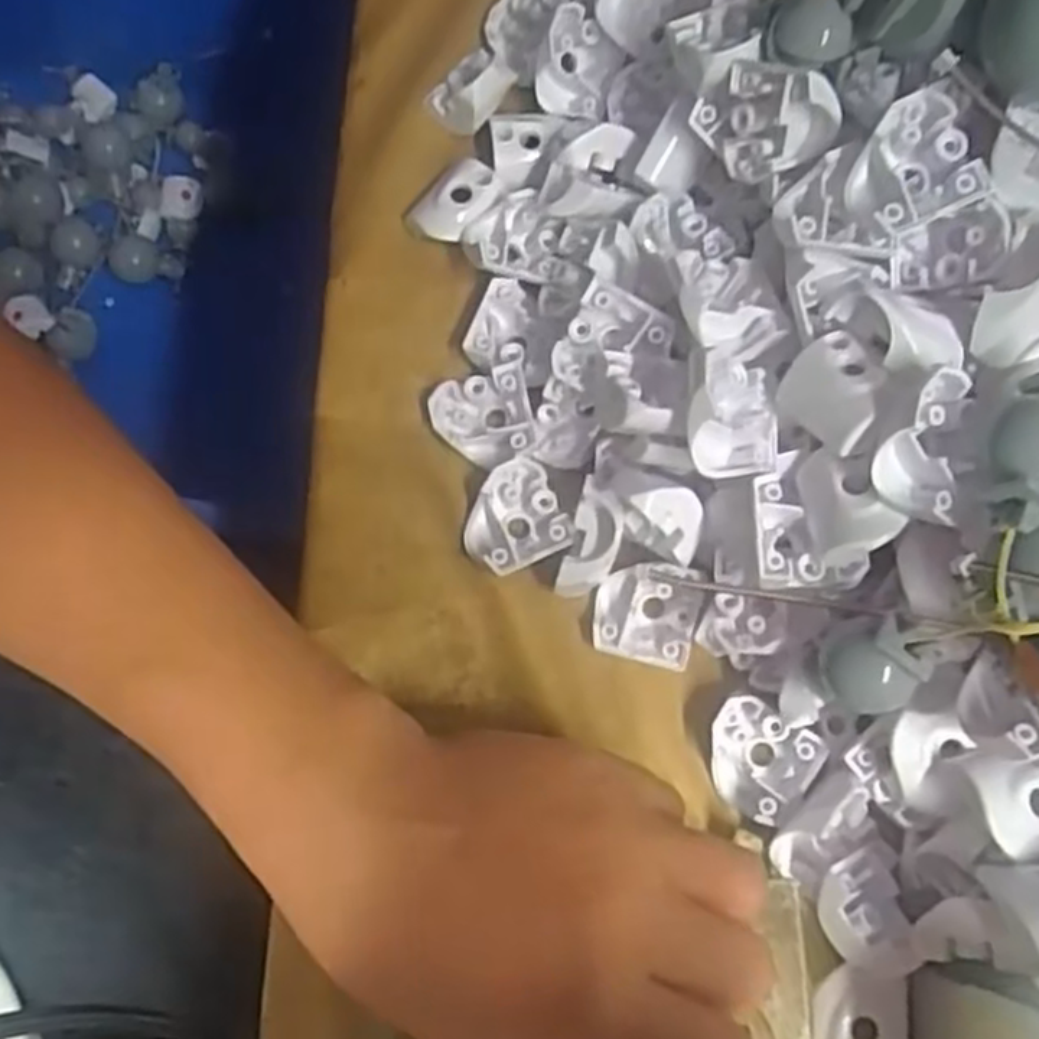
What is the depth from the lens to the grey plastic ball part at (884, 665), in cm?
25.3
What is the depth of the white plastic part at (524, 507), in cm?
31.7
